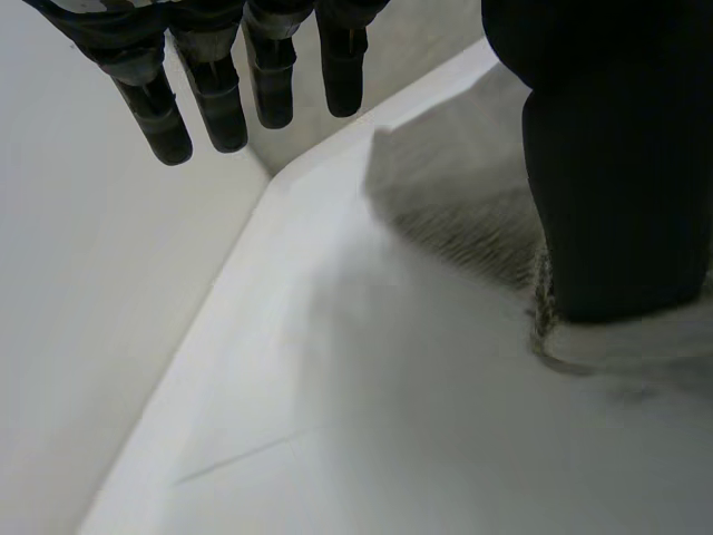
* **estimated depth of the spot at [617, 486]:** 9 centimetres
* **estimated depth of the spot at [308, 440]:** 16 centimetres
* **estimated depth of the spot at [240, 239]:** 49 centimetres
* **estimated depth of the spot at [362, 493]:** 13 centimetres
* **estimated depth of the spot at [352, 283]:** 24 centimetres
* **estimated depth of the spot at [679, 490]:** 9 centimetres
